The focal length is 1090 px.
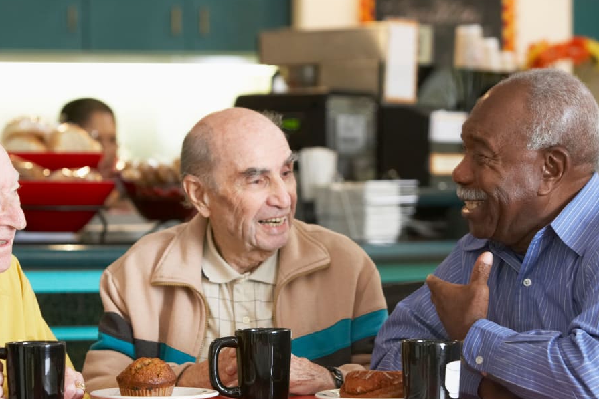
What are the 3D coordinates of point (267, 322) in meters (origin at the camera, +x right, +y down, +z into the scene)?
(-0.06, 0.25, 2.18)

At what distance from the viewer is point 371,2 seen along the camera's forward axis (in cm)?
705

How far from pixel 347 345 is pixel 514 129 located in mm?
595

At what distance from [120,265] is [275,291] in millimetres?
317

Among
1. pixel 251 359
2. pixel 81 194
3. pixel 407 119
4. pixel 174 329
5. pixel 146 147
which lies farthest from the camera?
pixel 146 147

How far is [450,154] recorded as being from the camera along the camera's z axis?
485 cm

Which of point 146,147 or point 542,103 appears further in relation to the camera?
point 146,147

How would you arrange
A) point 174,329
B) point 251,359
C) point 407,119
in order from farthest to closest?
point 407,119 > point 174,329 > point 251,359

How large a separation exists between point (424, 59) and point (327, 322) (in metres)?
3.18

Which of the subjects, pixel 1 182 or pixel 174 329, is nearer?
pixel 1 182

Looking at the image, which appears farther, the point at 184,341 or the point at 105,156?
the point at 105,156

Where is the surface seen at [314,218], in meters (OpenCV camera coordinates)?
(0.05, 0.06, 3.75)

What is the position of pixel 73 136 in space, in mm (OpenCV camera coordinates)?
(-688, -194, 3305)

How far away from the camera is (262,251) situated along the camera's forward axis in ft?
7.16

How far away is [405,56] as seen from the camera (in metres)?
4.74

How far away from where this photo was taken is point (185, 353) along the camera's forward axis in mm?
2126

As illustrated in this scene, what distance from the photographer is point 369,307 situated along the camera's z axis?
2.16m

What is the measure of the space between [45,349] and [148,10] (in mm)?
5748

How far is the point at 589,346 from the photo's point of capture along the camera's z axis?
1495 mm

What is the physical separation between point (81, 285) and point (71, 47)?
14.1 ft

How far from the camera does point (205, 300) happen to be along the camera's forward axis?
2153 millimetres

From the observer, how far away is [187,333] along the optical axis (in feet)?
6.98

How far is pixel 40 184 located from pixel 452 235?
1778 millimetres
